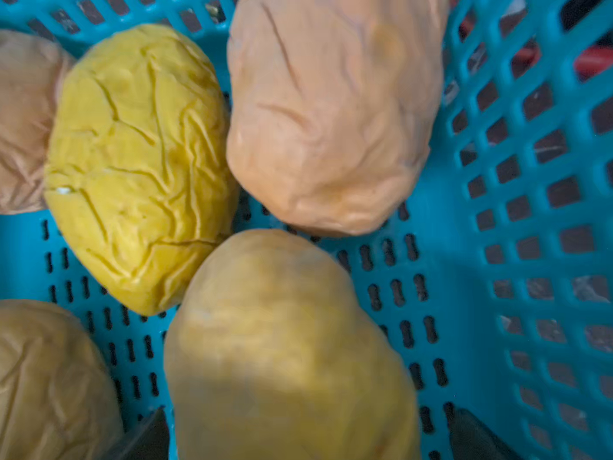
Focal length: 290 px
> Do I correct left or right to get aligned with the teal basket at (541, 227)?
right
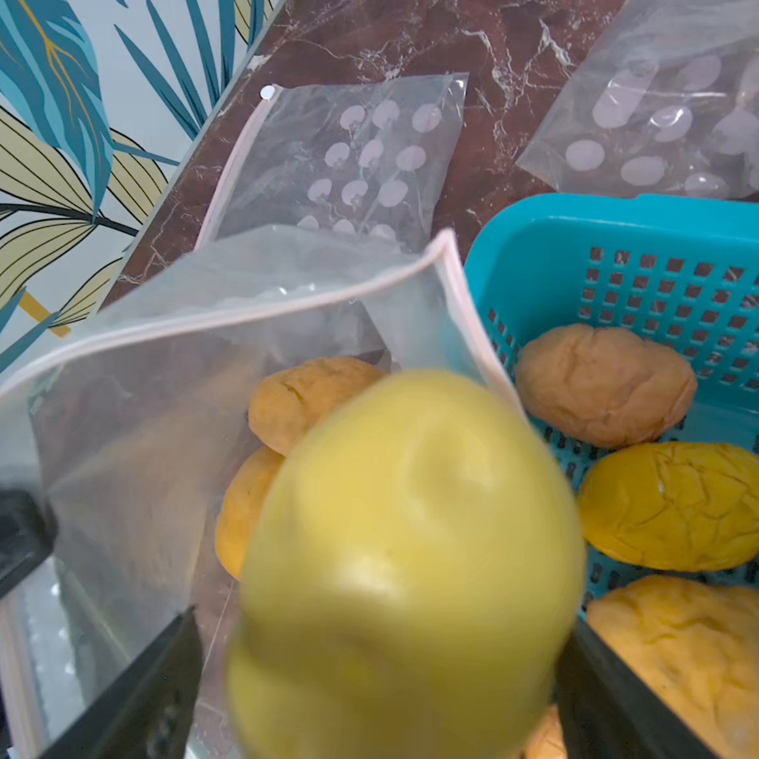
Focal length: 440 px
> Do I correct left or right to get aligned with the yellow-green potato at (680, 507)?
right
